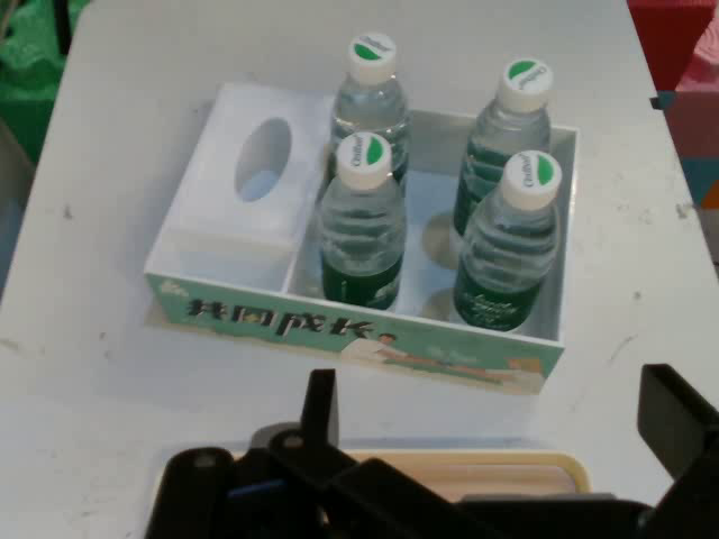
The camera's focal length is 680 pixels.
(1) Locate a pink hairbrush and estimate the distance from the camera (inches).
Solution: not in this picture
